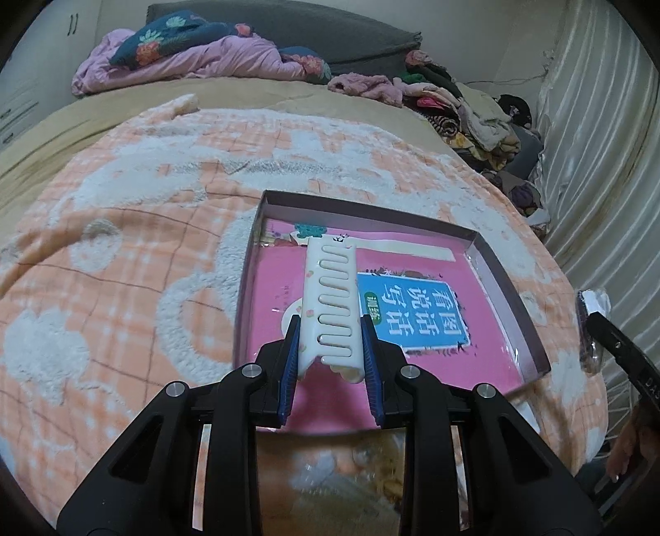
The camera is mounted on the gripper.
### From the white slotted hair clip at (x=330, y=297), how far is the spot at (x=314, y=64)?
Best guess: 1.442 metres.

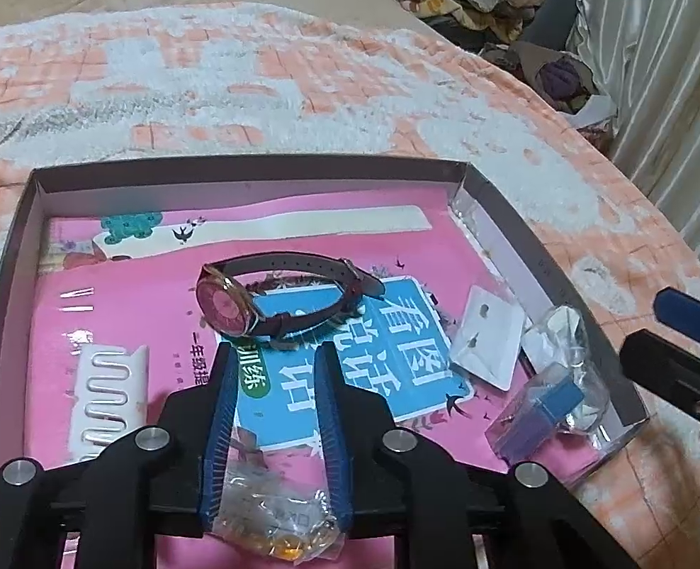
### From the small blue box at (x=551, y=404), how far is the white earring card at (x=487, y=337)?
Best guess: 0.068 metres.

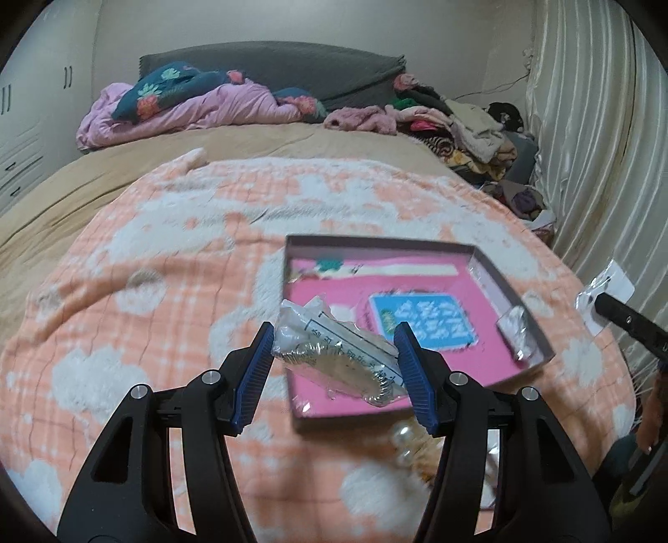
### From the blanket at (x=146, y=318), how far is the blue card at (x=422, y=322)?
Best guess: 0.314 metres.

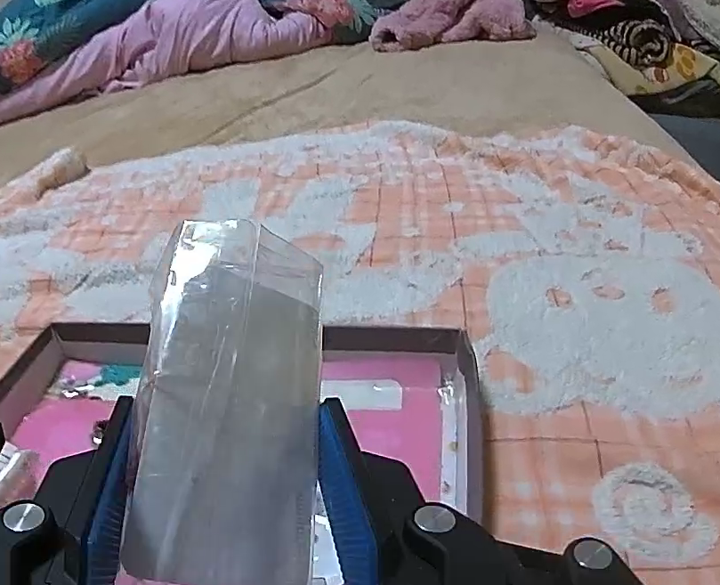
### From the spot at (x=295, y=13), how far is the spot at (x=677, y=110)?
Best guess: 1.106 metres.

